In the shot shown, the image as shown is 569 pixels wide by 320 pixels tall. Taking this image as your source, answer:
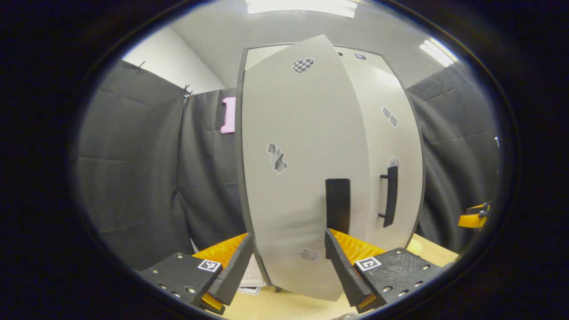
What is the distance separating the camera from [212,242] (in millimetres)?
732

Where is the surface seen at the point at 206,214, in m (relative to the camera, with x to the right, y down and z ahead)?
(-0.503, 0.380, 0.764)

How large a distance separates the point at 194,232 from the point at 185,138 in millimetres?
756

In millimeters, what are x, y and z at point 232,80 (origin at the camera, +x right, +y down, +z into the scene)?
(-945, -1713, 2075)

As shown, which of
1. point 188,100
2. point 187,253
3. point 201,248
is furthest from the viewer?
point 188,100

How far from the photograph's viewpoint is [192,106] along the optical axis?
2.881ft

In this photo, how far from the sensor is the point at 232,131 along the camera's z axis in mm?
898

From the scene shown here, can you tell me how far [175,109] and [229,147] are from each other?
61.7 centimetres

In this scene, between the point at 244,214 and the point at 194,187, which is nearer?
the point at 244,214

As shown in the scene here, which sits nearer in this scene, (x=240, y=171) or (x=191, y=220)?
(x=240, y=171)

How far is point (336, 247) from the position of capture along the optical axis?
9.5 cm

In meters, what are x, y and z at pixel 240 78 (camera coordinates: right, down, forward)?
(-0.132, -0.287, 0.341)

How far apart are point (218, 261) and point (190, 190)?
2.961ft

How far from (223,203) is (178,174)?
0.392m

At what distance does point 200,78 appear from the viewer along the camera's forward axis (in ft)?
4.472

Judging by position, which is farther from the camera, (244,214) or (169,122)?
(169,122)

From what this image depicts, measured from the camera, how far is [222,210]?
2.601 ft

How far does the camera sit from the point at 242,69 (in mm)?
346

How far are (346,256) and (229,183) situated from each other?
0.850 meters

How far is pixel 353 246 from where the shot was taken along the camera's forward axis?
0.302ft

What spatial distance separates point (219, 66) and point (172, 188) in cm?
214.7

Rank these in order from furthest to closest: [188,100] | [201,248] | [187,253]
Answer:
[188,100] > [201,248] > [187,253]

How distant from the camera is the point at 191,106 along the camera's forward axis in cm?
87.8
